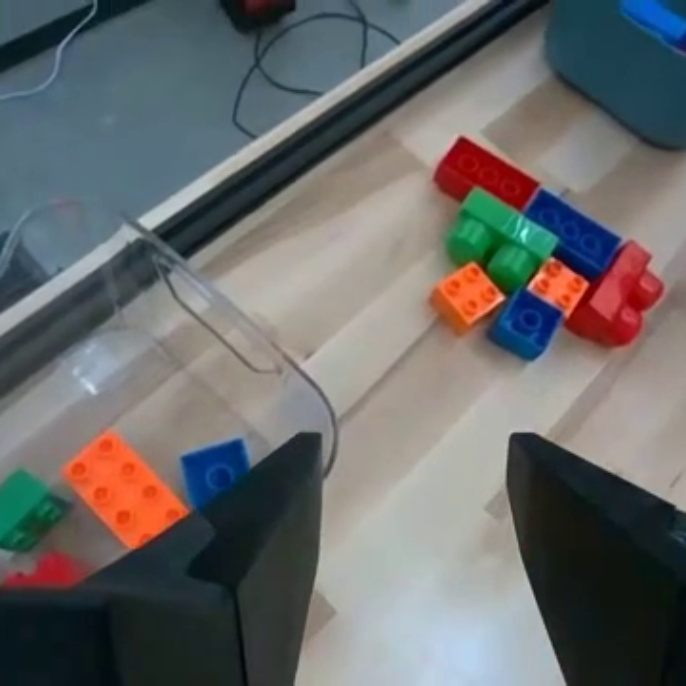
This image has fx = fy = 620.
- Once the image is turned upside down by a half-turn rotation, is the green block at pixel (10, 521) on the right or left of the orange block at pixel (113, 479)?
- Right
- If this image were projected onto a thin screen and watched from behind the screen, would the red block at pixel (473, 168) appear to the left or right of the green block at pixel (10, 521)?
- Left
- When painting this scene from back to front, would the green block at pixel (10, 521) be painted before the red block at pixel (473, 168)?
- No
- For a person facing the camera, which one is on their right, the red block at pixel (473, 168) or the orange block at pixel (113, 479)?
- The orange block
